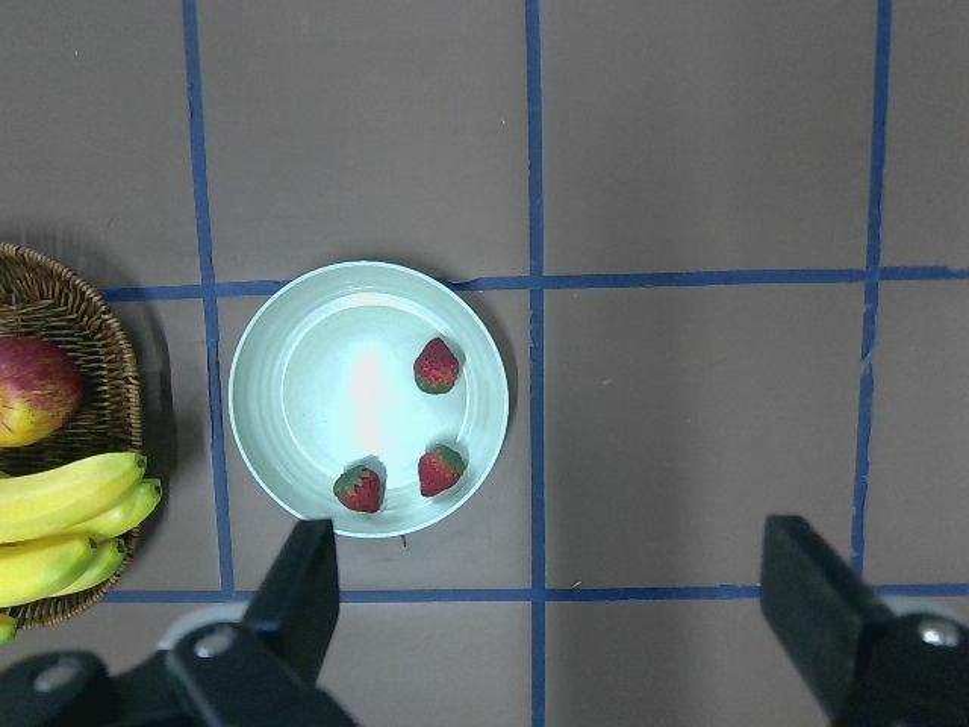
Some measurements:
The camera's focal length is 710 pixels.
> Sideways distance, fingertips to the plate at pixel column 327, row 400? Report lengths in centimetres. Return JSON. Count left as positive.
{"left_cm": 14.3}
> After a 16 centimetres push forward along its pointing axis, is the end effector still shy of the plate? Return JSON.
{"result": true}
